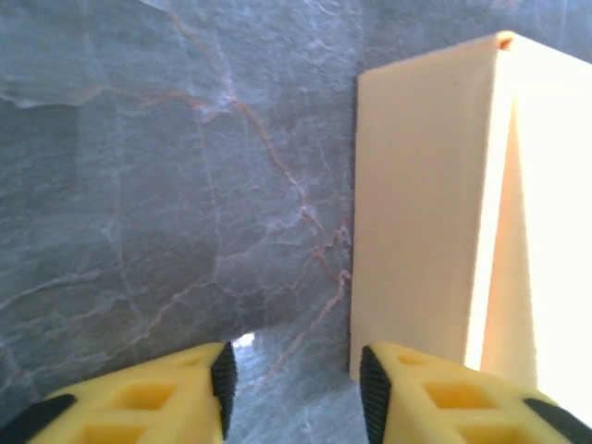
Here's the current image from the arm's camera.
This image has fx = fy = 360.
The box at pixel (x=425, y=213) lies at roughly 9.2 cm from the camera.
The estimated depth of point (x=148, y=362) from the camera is 7.7 cm.
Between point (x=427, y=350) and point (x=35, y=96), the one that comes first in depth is point (x=35, y=96).
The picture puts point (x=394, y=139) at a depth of 9.7 cm.
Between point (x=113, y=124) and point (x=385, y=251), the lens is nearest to point (x=113, y=124).
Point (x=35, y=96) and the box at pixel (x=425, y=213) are 8.6 cm apart.
